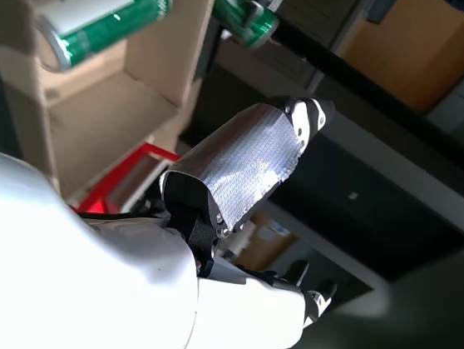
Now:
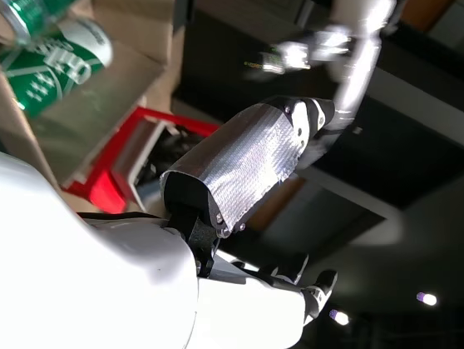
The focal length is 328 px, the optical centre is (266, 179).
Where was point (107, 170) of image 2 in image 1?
[102, 199]
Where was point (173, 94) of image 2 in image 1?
[180, 137]
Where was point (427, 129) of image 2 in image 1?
[421, 204]
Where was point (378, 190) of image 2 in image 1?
[368, 258]
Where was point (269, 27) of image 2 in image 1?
[281, 89]
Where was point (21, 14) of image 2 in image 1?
[67, 49]
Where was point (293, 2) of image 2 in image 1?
[305, 71]
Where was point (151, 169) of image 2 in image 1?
[146, 205]
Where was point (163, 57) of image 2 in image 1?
[179, 101]
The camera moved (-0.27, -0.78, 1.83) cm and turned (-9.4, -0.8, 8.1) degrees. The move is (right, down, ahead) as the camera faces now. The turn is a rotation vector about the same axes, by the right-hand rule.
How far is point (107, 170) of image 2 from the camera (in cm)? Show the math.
Match in image 1: (102, 199)
Lens distortion: small
With the camera's turn undone = (102, 199) rotated by (9.4, 0.8, -8.1) degrees = (109, 168)
Disparity in x = 109 - 107 = 2 px, too small to triangulate
Depth: about 116.1 cm
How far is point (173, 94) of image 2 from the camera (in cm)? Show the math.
Match in image 1: (180, 137)
Lens distortion: small
With the camera's turn undone = (180, 137) rotated by (9.4, 0.8, -8.1) degrees = (173, 94)
Disparity in x = 173 - 173 = 0 px, too small to triangulate
Depth: about 268.9 cm
